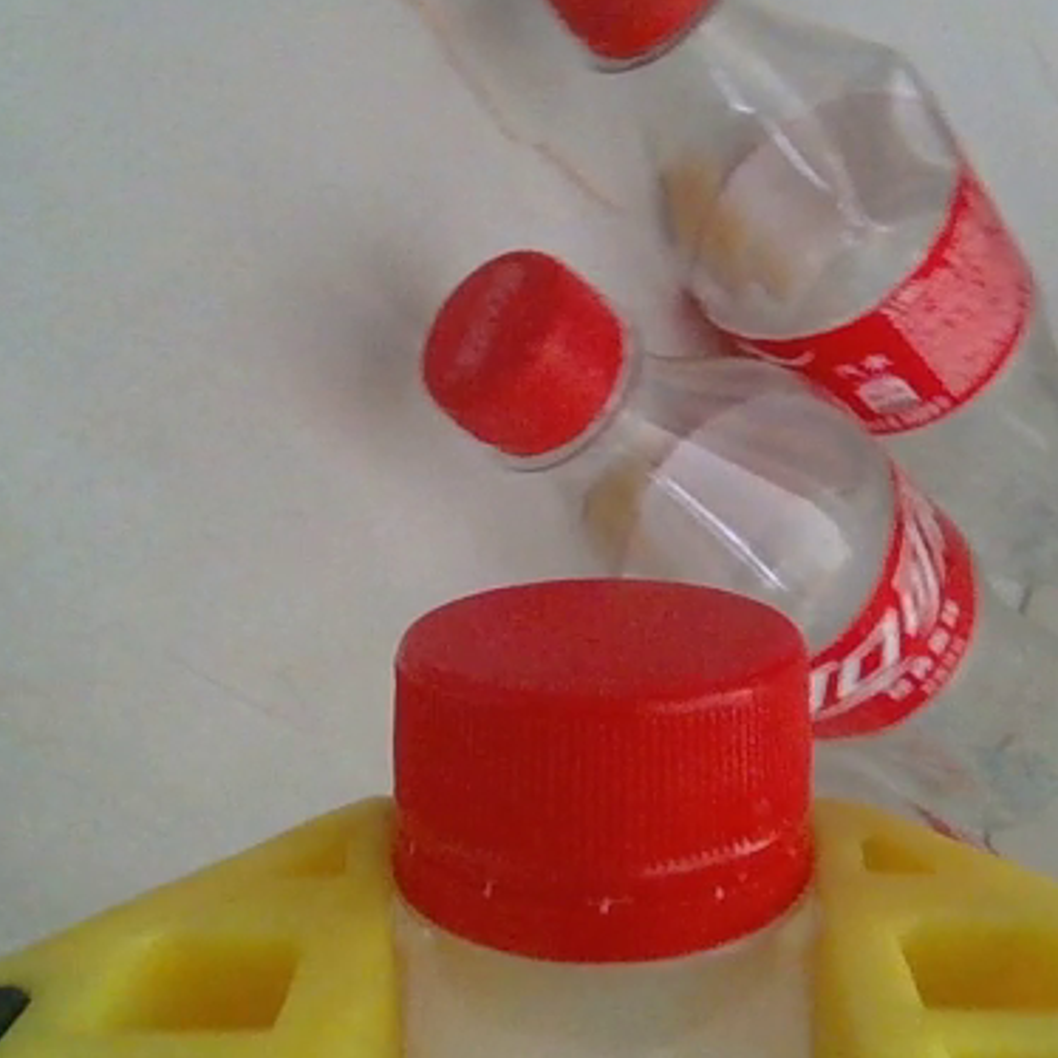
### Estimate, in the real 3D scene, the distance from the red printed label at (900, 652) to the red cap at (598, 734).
approximately 16.5 centimeters

